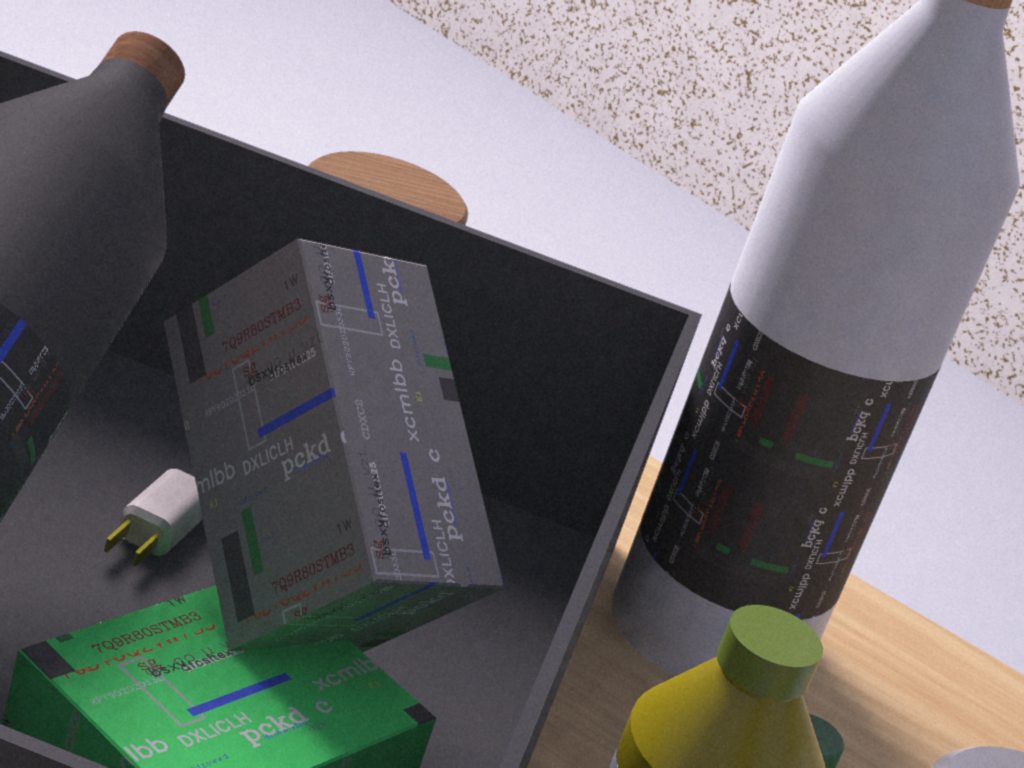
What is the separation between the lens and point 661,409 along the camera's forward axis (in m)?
0.843

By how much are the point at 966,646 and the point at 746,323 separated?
23.0 cm

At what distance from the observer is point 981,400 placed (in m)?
3.311

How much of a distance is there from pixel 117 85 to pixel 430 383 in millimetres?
162

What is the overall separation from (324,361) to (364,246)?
0.201 m

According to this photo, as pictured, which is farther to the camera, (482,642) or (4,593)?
(482,642)

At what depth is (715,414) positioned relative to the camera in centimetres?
86.7

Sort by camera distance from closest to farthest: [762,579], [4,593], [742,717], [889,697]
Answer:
[742,717] → [4,593] → [762,579] → [889,697]

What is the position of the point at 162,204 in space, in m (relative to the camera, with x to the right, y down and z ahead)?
(-0.125, -0.064, 0.798)

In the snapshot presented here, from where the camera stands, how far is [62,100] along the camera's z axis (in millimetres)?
788

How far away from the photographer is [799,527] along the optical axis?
867 millimetres

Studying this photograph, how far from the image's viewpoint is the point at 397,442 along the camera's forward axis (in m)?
0.759

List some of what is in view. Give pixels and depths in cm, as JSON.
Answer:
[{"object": "charger", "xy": [159, 516], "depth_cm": 86.5}]

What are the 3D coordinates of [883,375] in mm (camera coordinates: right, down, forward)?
(140, -3, 836)

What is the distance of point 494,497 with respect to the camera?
979mm

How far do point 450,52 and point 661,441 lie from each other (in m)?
1.222

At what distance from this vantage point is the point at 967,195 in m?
0.801

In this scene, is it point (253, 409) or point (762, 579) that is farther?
point (762, 579)
